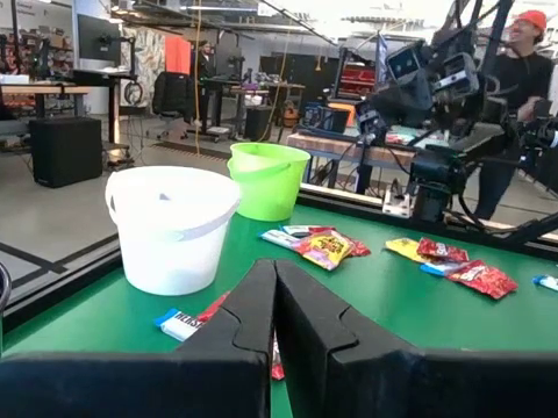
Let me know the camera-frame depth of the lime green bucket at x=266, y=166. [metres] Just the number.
0.63
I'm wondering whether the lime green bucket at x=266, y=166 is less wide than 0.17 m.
yes
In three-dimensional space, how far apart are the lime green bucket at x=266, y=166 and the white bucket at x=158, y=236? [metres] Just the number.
0.30
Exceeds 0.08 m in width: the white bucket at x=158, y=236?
yes
